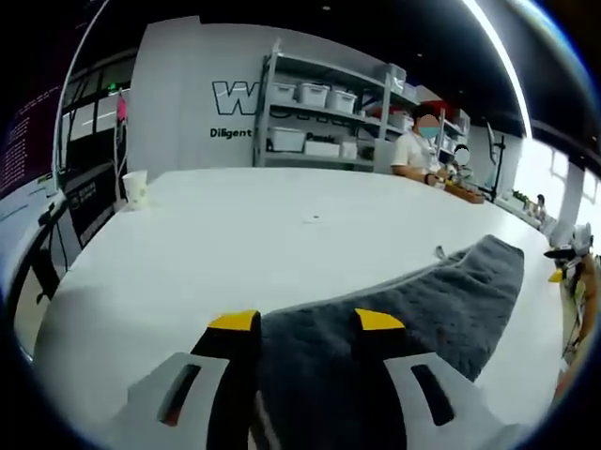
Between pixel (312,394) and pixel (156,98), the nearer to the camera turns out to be pixel (312,394).
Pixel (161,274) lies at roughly 8.0 in from the camera.
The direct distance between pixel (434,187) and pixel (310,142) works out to 59.5 in.
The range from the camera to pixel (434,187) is 46.0 in.
